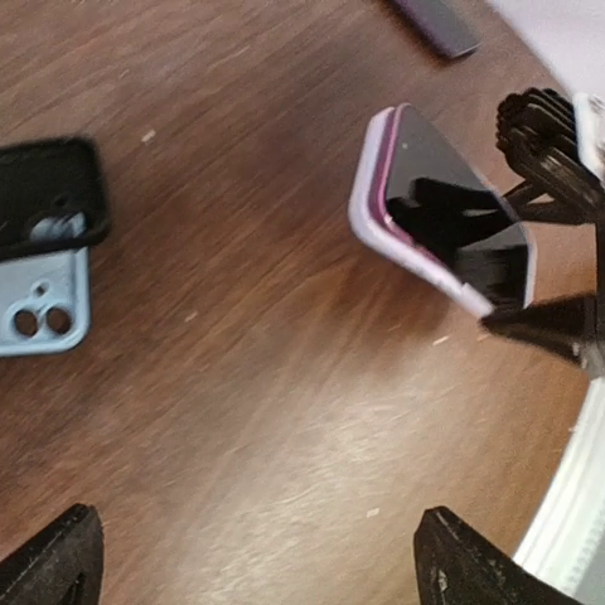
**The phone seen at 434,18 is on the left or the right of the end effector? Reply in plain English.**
Right, I think.

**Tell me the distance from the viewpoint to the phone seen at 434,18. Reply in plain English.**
0.320 m from the camera.

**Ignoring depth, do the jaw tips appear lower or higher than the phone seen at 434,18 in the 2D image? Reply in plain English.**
The jaw tips are lower in the 2D image.

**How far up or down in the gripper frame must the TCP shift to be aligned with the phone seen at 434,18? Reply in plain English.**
0.219 m up.

